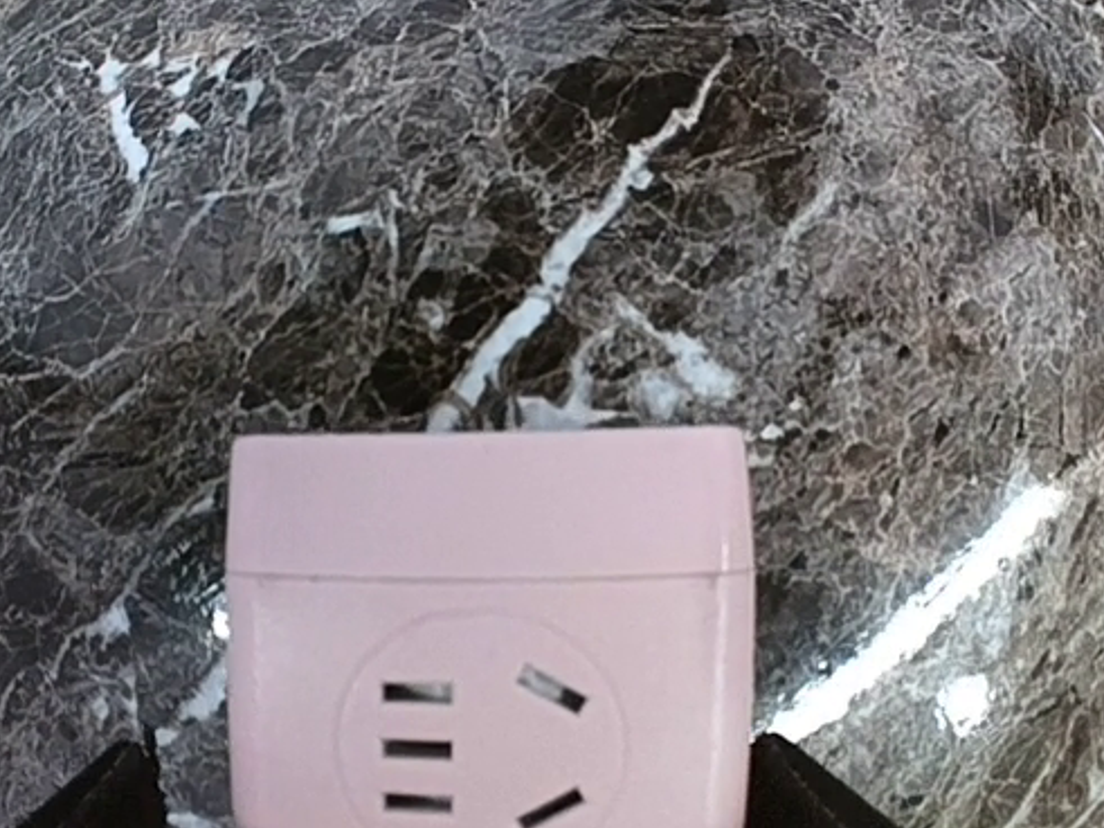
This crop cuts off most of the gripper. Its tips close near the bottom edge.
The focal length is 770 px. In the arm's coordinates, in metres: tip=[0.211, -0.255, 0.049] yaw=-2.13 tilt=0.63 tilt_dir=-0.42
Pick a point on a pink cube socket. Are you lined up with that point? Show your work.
Pink cube socket: at (486, 673)
Spot straight below the gripper: (458, 790)
Offset right in the image: about 0.005 m
Offset up in the image: about 0.020 m
Image right, in the arm's axes = (cos(yaw), sin(yaw)) = (cos(-2.13), sin(-2.13)) = (-0.531, -0.848)
Image up, in the arm's axes = (-sin(yaw), cos(yaw)) = (0.848, -0.531)
Move = offset right * image right + offset up * image up = 0.005 * (-0.531, -0.848) + 0.020 * (0.848, -0.531) = (0.014, -0.015) m
Goal = tip + move = (0.211, -0.255) + (0.014, -0.015) = (0.225, -0.270) m
Distance to move = sqrt(0.014^2 + (-0.015)^2) = 0.021 m
Lined up (within 0.02 m)? 0.021 >= 0.02, so no
